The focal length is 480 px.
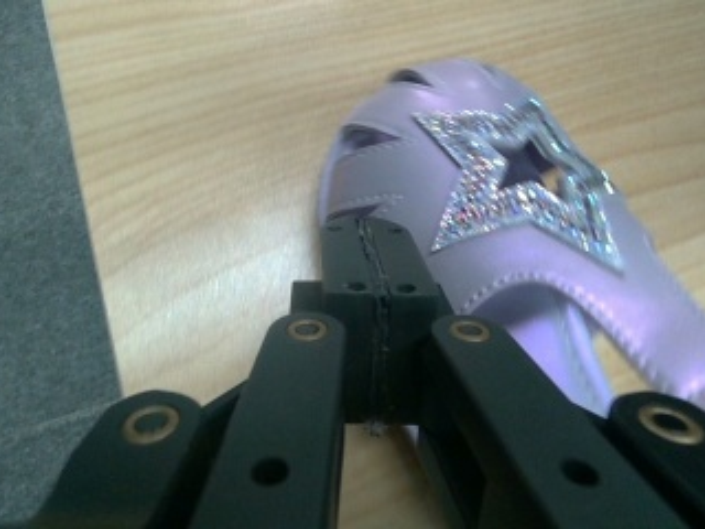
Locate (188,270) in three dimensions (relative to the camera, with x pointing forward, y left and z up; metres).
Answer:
(0.130, 0.046, -0.002)

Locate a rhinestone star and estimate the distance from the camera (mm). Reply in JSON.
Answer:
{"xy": [523, 179], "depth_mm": 127}

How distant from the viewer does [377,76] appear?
0.513 feet

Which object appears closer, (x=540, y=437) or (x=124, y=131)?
(x=540, y=437)

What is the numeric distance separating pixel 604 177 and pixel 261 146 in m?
0.10

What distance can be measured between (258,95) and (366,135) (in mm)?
40

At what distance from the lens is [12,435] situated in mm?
655

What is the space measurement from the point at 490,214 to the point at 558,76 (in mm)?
77

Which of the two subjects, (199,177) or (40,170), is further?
(40,170)

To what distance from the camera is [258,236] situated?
136 mm

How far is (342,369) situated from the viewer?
68mm

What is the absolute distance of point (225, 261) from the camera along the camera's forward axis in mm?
133

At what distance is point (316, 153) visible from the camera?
14.6cm

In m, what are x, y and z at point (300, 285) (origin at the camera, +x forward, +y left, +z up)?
(0.097, 0.011, -0.004)

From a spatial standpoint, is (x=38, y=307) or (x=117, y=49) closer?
(x=117, y=49)

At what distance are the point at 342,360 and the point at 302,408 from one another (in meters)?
0.01

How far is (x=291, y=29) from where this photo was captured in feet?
0.51

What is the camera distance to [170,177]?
13.7 centimetres
